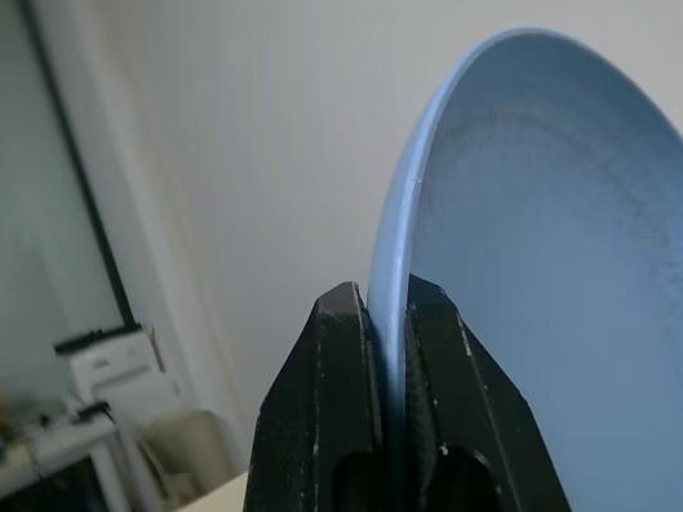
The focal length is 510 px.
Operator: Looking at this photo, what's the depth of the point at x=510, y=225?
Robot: Approx. 5.8 inches
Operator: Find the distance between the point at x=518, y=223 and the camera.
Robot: Approx. 5.9 inches
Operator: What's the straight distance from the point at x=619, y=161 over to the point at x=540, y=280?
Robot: Approx. 2.6 inches
